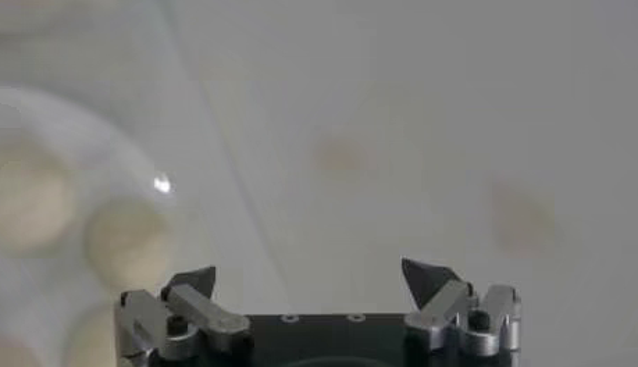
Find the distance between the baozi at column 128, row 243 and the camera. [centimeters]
Approx. 41.7 cm.
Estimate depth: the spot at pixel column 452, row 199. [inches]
Approx. 22.4 in.
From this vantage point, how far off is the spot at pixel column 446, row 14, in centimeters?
Approx. 53.7 cm.
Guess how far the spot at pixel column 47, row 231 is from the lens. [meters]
Approx. 0.348 m.
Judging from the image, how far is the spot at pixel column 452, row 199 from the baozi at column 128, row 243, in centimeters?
Approx. 37.0 cm.
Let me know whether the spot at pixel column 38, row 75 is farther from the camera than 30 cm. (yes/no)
Yes.
